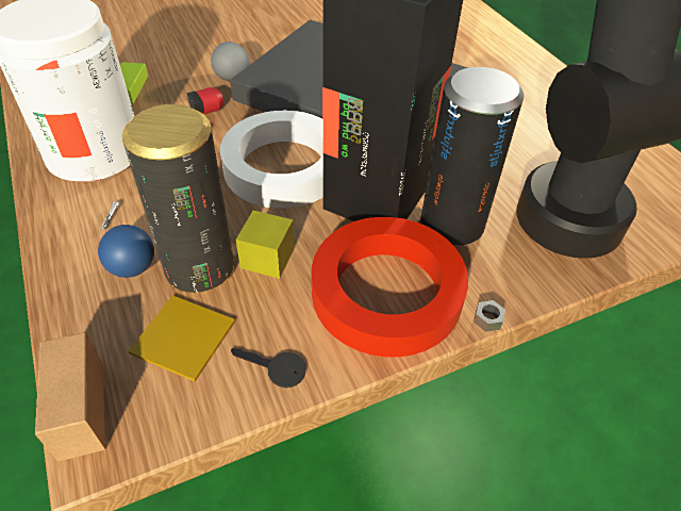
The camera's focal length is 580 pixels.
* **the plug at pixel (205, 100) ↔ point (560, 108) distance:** 332 mm
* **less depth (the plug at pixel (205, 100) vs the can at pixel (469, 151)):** The can
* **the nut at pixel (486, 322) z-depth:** 412 mm
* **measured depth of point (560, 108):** 414 mm
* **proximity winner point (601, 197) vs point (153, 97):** Point (601, 197)
